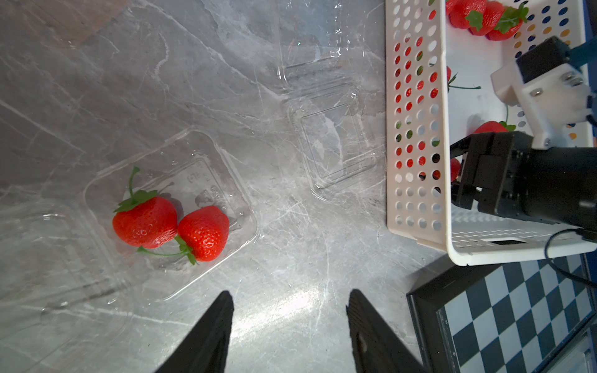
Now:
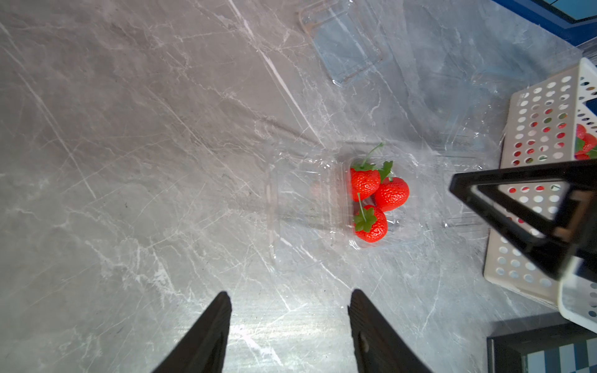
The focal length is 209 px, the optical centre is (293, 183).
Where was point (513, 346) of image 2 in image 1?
[431, 298]
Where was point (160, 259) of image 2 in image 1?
out of view
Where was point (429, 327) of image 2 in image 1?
[326, 317]
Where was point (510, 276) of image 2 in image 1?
[407, 224]
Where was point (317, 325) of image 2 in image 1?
out of view
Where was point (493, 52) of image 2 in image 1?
out of view
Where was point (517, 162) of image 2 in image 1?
[398, 73]
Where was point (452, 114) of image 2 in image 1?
[299, 34]
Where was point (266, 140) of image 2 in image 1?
out of view
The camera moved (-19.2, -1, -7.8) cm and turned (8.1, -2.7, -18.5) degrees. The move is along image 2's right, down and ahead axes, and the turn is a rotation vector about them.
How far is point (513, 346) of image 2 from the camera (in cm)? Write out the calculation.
In image 1: (431, 298)
Lens distortion: small, but non-square pixels can throw off triangulation
Depth ~ 29.4 cm
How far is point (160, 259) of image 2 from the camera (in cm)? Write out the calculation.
In image 1: out of view, so can't triangulate
Depth ~ 20.2 cm
